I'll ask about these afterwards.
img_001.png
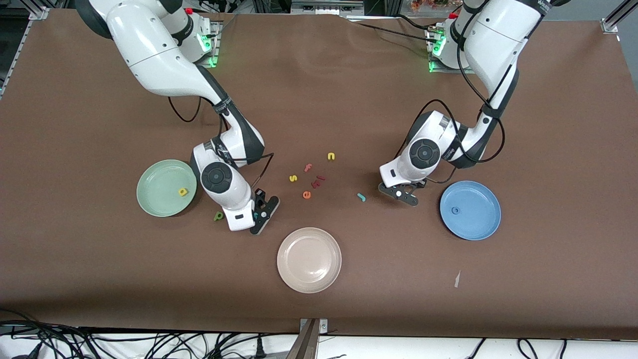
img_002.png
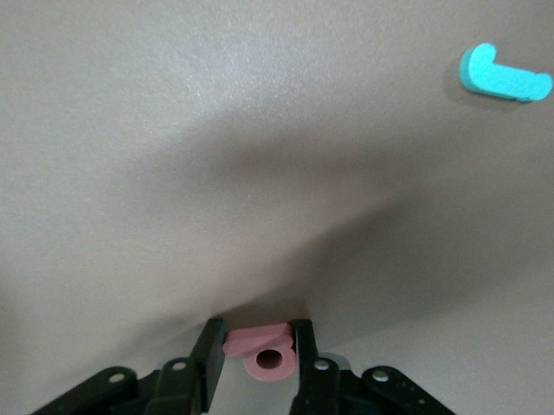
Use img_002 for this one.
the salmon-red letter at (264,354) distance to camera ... 153 mm
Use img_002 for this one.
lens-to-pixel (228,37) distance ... 123 mm
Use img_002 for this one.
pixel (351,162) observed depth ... 135 mm
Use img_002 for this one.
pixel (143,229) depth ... 141 mm
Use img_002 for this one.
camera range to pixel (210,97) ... 128 mm
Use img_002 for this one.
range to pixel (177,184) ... 137 mm
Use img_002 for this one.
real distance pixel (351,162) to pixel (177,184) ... 71 mm
